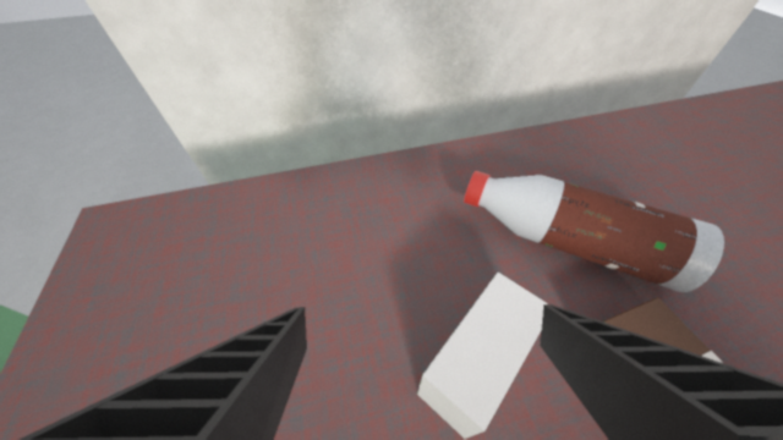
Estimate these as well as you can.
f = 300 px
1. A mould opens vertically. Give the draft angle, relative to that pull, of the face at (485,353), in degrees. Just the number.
90
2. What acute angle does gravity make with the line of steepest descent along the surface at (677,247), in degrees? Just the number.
51
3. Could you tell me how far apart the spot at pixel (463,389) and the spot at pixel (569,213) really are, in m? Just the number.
0.151
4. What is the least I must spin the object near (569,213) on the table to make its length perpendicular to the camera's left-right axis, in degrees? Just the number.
62
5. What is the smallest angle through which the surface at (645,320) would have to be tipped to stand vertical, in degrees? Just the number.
90
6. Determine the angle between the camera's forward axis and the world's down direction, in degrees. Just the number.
39
